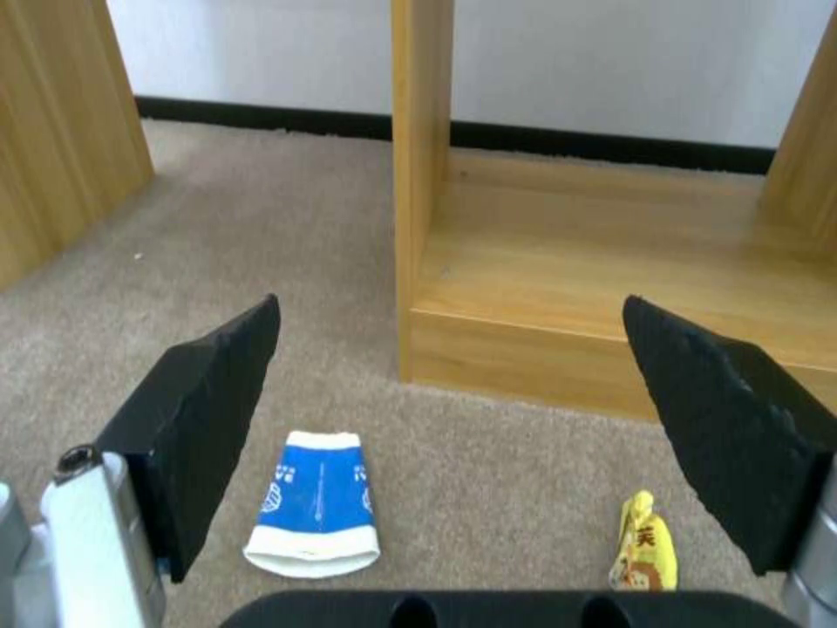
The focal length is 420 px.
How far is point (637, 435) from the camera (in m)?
0.504
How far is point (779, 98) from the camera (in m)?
0.894
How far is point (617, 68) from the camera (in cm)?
92.6
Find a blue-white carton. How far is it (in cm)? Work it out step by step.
Pixel: (314, 505)
Opposite edges: (261, 505), (372, 505)
Apparent size = 372 - 261 = 111 px
Physical size: about 10.9 cm
Depth = focal length * physical size / apparent size = 420 * 10.9 / 111 = 41.2 cm
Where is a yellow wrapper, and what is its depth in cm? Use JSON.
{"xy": [645, 544], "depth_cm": 39.6}
